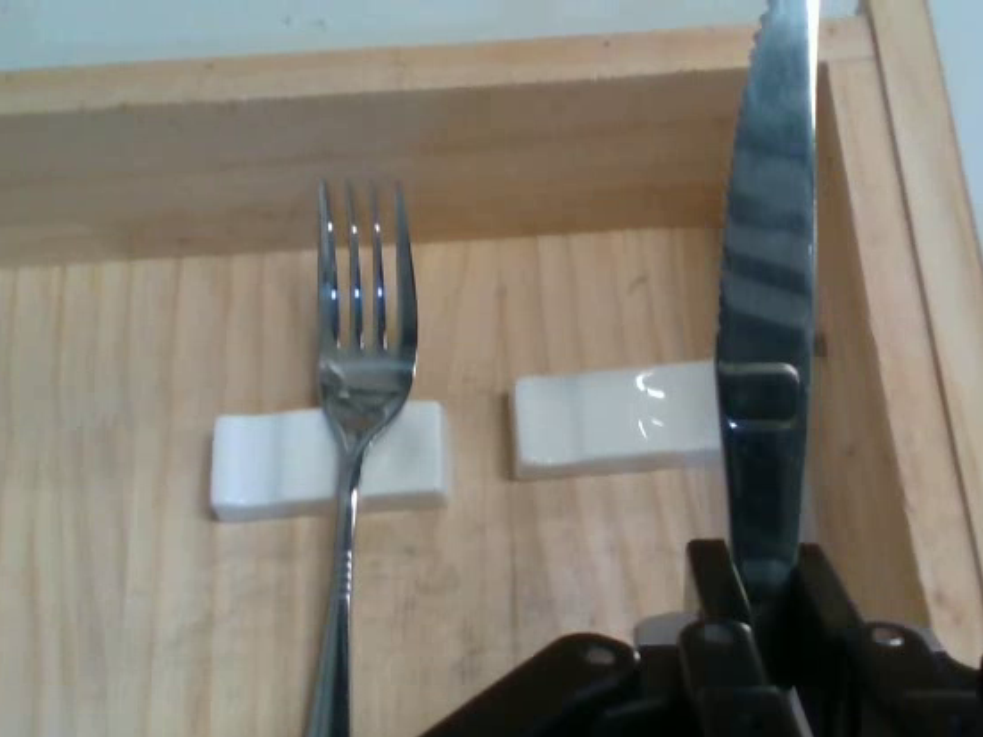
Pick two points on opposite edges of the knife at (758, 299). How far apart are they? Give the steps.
Actual size ~ 1.3 cm
Edges: (721, 297), (813, 303)
Size in pixels = sqrt((813 - 721)**2 + (303 - 297)**2) = 92 px
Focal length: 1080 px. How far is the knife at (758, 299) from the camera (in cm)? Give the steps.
Distance from the camera = focal length * actual size / size in pixels = 1080 * 1.3 / 92 = 15.3 cm
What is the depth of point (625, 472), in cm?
35.6
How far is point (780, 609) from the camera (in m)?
0.169
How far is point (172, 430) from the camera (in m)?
0.363
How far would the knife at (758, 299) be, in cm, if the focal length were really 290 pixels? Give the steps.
Distance from the camera = focal length * actual size / size in pixels = 290 * 1.3 / 92 = 4.1 cm
